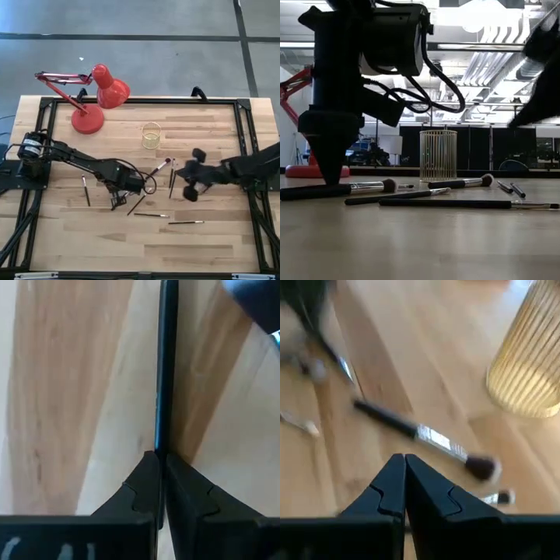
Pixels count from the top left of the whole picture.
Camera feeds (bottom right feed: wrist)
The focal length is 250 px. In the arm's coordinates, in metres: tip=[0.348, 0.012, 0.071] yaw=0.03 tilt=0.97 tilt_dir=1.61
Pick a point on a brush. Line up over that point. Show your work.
Brush: at (429, 438)
Where the gripper would land: (399, 518)
Offset right in the picture ≈ 0.028 m
Offset up in the picture ≈ 0.064 m
Picture right, in the arm's axes = (cos(yaw), sin(yaw)) = (cos(0.03), sin(0.03)) = (1.000, 0.030)
Picture up, in the arm's axes = (-sin(yaw), cos(yaw)) = (-0.030, 1.000)
Move = offset right · picture right + offset up · picture up = 0.028 · (1.000, 0.030) + 0.064 · (-0.030, 1.000) = (0.026, 0.065) m
New position = tip + move = (0.348, 0.012) + (0.026, 0.065) = (0.374, 0.077) m
Distance to move = √(0.026² + 0.065²) = 0.070 m
Already lined up (within 0.02 m)? 0.070 ≥ 0.02, so no
